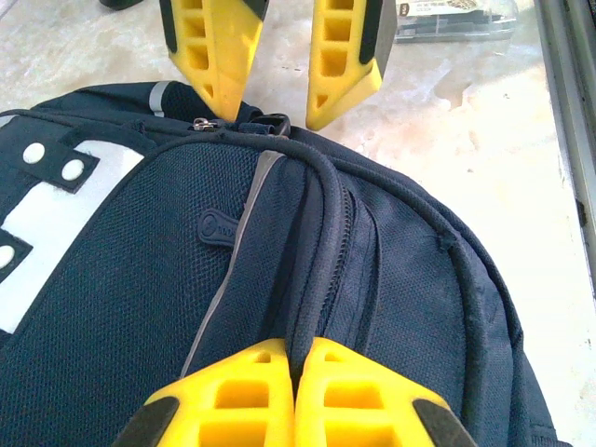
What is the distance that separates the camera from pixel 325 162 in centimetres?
11.2

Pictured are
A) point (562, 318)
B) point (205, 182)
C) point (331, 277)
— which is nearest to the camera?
point (331, 277)

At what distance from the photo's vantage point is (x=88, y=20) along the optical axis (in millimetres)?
492

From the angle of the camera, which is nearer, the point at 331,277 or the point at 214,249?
the point at 331,277

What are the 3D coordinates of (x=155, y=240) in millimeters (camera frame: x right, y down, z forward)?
(-57, 6, 152)

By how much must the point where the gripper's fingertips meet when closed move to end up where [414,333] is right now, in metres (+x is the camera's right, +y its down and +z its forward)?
(0.033, -0.004, 0.008)

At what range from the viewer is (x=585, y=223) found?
241mm

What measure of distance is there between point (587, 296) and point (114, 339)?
10.01 inches

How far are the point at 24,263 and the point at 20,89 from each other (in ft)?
1.211

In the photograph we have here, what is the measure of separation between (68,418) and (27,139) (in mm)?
186

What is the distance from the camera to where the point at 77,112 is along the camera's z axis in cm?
26.2

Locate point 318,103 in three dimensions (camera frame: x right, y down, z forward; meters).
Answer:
(0.011, -0.052, 0.155)

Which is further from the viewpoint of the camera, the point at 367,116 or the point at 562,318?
the point at 367,116

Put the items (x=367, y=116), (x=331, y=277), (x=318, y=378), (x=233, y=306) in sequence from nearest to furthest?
(x=318, y=378) < (x=331, y=277) < (x=233, y=306) < (x=367, y=116)

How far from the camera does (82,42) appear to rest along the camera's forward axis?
46.7cm

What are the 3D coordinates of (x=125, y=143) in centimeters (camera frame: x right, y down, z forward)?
(-9.6, -4.8, 21.1)

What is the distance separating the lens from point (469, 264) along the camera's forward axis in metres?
0.110

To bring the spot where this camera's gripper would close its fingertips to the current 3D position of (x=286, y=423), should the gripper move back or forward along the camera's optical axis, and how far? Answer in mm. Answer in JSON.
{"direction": "back", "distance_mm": 35}

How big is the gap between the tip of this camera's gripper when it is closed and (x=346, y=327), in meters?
0.016

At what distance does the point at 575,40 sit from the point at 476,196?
190mm

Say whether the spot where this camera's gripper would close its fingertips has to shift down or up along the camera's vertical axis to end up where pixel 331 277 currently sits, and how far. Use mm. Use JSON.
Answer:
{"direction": "up", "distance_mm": 22}

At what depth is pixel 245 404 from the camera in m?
0.073

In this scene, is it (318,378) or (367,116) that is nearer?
(318,378)

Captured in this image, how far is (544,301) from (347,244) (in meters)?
0.183

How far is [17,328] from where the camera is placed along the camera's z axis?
0.157m

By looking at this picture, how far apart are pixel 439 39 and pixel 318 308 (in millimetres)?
349

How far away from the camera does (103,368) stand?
0.449 ft
